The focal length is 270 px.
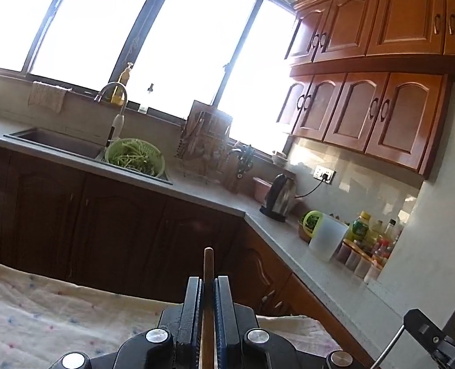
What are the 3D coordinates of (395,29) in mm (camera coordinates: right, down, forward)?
(738, -699, 871)

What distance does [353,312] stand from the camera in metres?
0.626

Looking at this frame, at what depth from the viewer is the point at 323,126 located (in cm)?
135.8

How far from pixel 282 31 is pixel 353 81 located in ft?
3.086

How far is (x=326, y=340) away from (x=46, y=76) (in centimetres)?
200.2

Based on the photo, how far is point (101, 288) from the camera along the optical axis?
112.2cm

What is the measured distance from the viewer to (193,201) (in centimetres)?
115.9

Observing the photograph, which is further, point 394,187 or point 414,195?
point 394,187

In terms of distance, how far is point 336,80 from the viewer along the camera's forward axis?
52.98 inches

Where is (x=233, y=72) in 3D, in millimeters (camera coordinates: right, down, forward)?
(53, -806, 1831)

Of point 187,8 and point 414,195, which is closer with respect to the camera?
point 414,195

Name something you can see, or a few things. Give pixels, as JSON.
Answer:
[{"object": "thin wooden utensil handle", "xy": [208, 274]}]

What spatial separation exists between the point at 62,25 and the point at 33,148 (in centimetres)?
111.6

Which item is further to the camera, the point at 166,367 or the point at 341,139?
the point at 341,139

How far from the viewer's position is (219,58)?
5.806ft

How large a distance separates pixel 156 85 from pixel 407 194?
1.580 metres

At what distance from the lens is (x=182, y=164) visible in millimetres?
1549

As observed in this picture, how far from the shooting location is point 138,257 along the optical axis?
114.7cm
